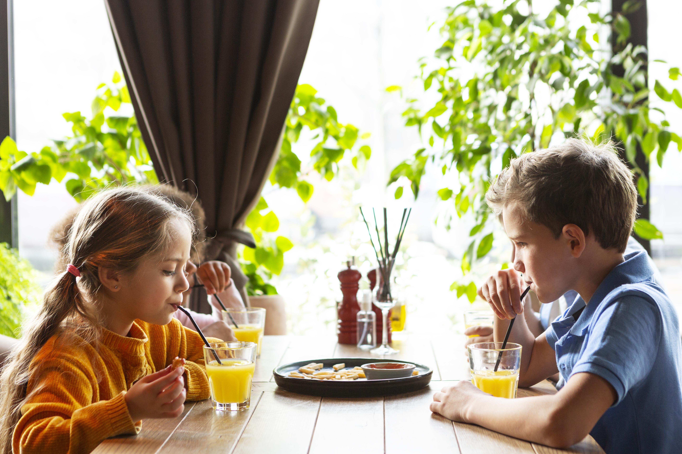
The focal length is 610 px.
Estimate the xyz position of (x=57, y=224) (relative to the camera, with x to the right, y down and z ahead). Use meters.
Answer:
(-0.92, -0.01, 1.98)

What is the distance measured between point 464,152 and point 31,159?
1.85 metres

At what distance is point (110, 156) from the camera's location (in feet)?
9.47

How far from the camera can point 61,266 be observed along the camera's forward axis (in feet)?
5.11

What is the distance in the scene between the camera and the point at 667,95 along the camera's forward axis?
8.18 feet

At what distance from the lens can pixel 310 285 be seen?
10.9ft

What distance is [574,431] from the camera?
0.98 meters

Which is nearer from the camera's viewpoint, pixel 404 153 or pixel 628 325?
pixel 628 325

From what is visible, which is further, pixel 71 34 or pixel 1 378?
pixel 71 34

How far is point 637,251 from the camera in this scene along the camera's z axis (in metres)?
1.38

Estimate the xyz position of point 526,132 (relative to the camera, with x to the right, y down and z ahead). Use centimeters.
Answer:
(79, -40, 261)

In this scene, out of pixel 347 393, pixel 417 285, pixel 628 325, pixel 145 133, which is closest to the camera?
pixel 628 325

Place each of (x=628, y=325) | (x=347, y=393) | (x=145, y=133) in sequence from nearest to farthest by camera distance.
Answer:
(x=628, y=325), (x=347, y=393), (x=145, y=133)

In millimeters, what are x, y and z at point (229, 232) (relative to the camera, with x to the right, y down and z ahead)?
(-493, 26, 2714)

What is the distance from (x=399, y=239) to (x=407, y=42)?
178 cm

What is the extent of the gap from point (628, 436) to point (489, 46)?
1964mm

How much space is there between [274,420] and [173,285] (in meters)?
0.44

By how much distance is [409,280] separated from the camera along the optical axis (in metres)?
3.31

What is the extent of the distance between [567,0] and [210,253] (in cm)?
179

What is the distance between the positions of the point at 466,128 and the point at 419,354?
1342 mm

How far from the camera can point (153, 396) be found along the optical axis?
3.44 feet

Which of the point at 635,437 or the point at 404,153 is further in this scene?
the point at 404,153

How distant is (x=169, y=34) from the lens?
2.71 metres
